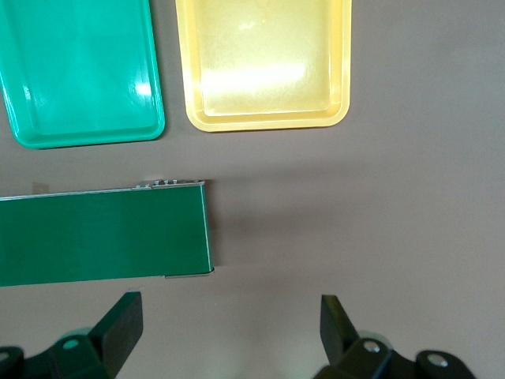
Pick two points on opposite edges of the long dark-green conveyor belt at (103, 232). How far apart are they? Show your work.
Actual size ≈ 15.1 cm
Edge pixels: (101, 190), (107, 279)
Apparent size = √((107 - 101)² + (279 - 190)²) = 89 px
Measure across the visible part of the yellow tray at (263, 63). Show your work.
Actual size ≈ 26.5 cm
Edge pixels: (182, 65), (349, 65)
Apparent size = 349 - 182 = 167 px
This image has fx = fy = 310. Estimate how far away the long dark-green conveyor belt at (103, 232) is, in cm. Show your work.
Distance = focal length · actual size / apparent size = 310 · 15.1 / 89 = 52.6 cm
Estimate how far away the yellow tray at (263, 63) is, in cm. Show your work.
Distance = focal length · actual size / apparent size = 310 · 26.5 / 167 = 49.2 cm
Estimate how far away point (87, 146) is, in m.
0.531
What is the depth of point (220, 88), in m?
0.511
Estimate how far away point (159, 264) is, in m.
0.508
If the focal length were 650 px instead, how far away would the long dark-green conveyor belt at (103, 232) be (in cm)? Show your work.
Distance = focal length · actual size / apparent size = 650 · 15.1 / 89 = 110.3 cm
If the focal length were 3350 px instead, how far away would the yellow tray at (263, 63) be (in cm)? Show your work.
Distance = focal length · actual size / apparent size = 3350 · 26.5 / 167 = 531.6 cm
